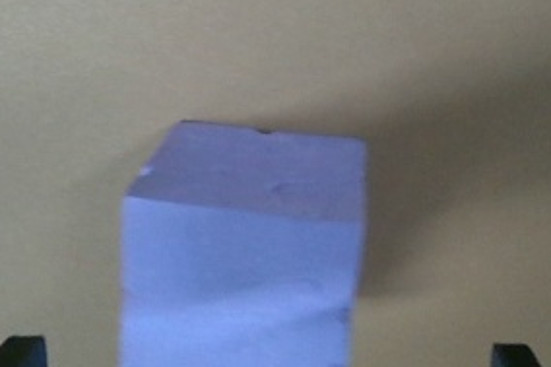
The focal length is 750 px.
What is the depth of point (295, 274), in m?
0.189
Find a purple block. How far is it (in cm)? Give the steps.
Location: (243, 220)
Edge pixels: (122, 255), (358, 277)
Size in the image = sqrt((358 - 122)^2 + (277 - 255)^2) = 237 px
Physical size: about 6.0 cm
Distance from the camera = focal length * physical size / size in the image = 750 * 6.0 / 237 = 19.0 cm
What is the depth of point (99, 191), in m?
0.248
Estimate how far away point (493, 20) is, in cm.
22.5
